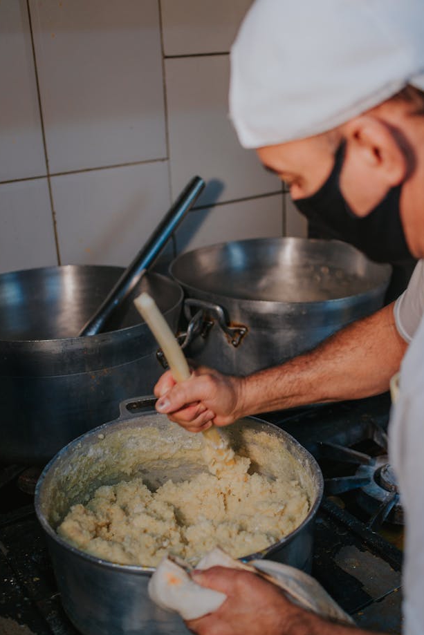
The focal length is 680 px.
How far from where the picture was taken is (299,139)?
62 centimetres

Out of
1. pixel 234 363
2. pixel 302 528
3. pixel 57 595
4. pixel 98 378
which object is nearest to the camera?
pixel 302 528

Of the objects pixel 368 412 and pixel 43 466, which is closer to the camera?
pixel 43 466

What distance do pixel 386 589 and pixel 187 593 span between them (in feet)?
1.38

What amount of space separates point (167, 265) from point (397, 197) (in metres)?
1.21

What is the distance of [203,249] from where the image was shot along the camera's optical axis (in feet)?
5.52

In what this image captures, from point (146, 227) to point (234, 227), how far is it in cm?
30

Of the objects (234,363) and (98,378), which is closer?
(98,378)

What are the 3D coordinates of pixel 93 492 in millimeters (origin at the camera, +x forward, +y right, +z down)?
(1117, -195, 289)

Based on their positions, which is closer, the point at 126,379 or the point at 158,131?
the point at 126,379

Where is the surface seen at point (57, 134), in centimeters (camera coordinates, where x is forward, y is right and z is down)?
(154, -34, -41)

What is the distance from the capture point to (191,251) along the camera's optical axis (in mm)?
1674

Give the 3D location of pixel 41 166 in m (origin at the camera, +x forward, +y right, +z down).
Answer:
(1.54, -0.38, -0.34)

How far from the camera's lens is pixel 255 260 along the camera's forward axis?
1738 millimetres

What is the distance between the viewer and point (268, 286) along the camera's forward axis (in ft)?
5.63

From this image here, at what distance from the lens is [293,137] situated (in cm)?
61

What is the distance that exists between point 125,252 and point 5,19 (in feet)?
1.88

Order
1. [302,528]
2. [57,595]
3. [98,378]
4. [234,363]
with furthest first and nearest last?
[234,363] > [98,378] > [57,595] > [302,528]

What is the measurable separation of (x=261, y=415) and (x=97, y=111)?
0.78m

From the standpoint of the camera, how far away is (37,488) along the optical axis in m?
0.94

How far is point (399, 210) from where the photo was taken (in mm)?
641

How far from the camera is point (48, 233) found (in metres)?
1.60

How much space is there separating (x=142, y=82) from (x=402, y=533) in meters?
1.15
